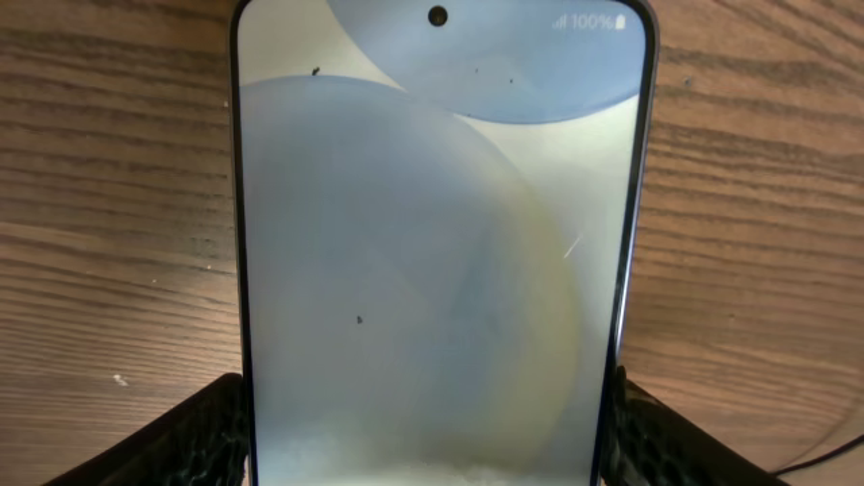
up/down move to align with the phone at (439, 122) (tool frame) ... 6 centimetres up
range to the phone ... 7 centimetres
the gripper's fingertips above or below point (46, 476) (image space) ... above
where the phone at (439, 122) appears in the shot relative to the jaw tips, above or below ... above
